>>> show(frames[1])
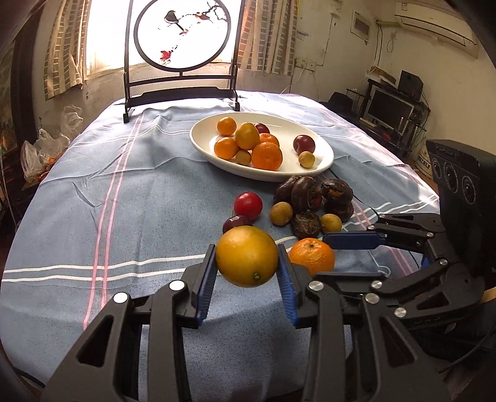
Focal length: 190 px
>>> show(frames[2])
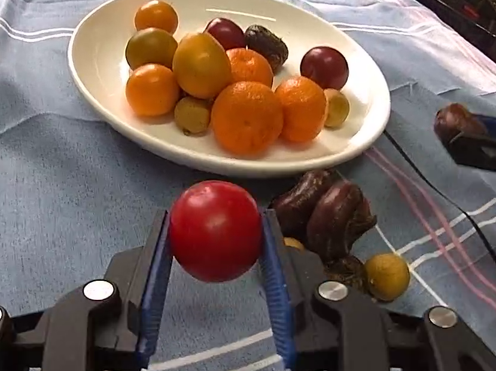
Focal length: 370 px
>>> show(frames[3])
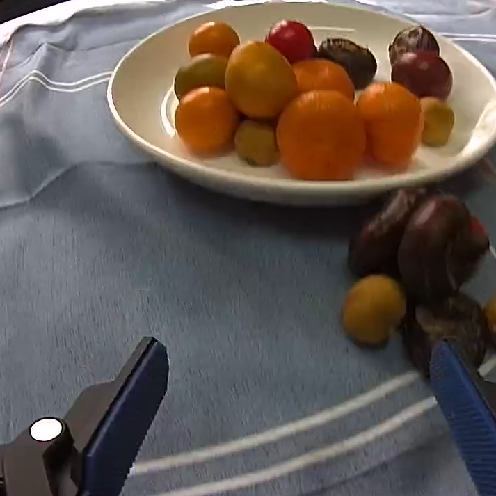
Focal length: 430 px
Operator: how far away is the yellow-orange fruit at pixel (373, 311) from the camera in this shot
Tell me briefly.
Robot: Its depth is about 0.156 m.
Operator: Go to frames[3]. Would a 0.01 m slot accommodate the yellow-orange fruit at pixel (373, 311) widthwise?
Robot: no
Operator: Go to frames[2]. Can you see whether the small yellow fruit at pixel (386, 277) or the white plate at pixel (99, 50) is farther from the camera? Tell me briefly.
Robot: The white plate is further away.
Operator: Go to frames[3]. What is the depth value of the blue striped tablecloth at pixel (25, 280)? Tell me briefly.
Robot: I'd say 0.178 m.
